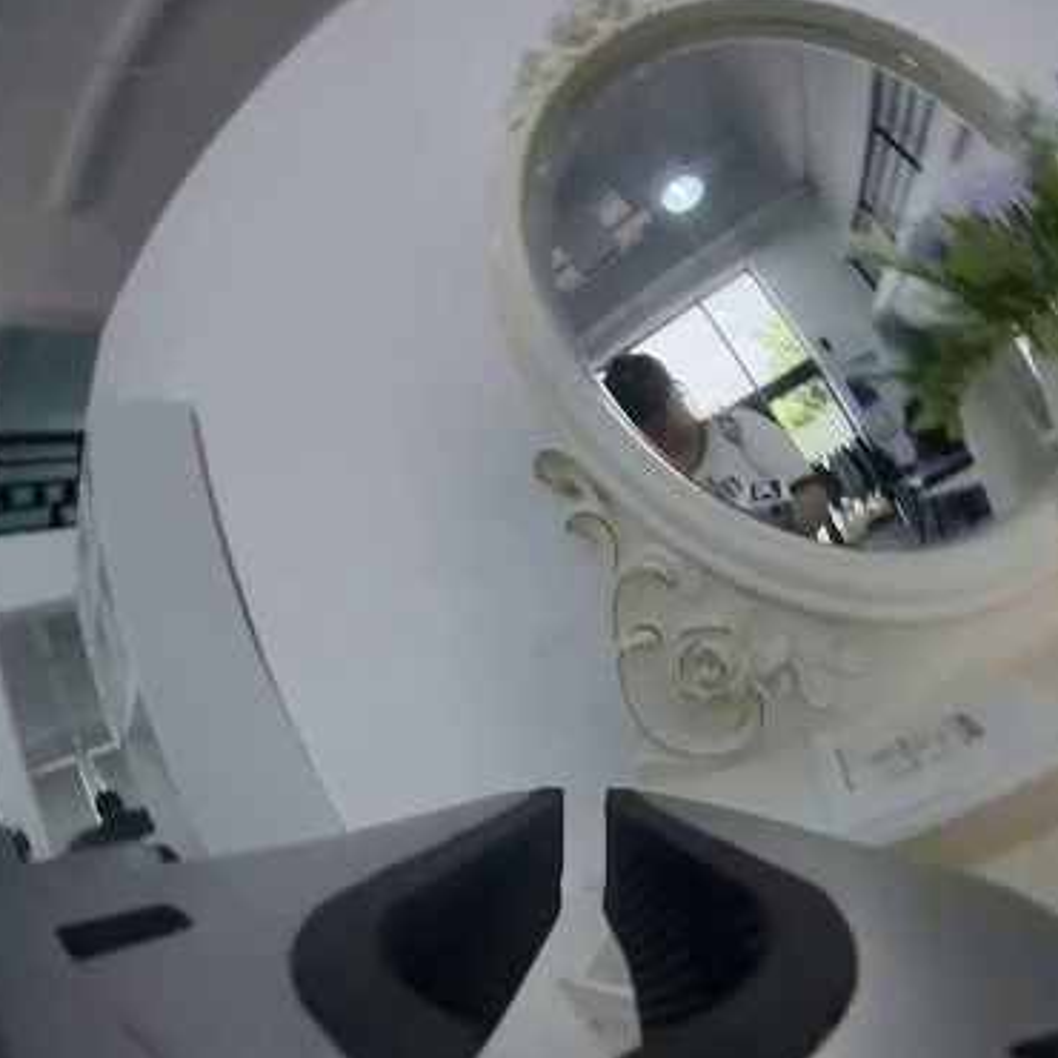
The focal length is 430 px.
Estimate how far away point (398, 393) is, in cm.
48.9
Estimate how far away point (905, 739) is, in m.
0.248
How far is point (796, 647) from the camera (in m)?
0.313
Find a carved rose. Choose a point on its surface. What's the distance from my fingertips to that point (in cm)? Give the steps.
Where the fingertips would meet: at (554, 780), depth ≈ 10.7 cm
Carved rose: at (710, 659), depth ≈ 32.4 cm
Forward = object depth - fingertip depth = 32.4 - 10.7 = 21.7 cm
Right of the fingertips ≈ 10.7 cm
Down from the fingertips ≈ 1.0 cm
Distance = √(forward² + right² + down²) = √(21.7² + 10.7² + 1.0²) = 24.2 cm
